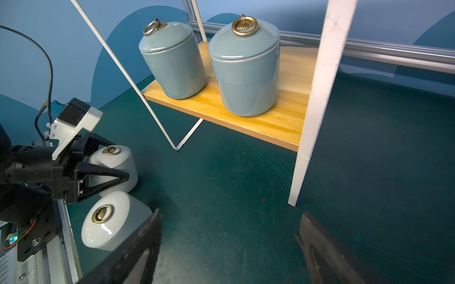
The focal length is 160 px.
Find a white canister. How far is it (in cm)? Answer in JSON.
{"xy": [119, 213], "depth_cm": 24.5}
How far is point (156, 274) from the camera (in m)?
0.26
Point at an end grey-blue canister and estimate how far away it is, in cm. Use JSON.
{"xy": [168, 44], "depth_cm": 20.1}
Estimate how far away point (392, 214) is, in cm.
25.4
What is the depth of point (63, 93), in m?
0.56
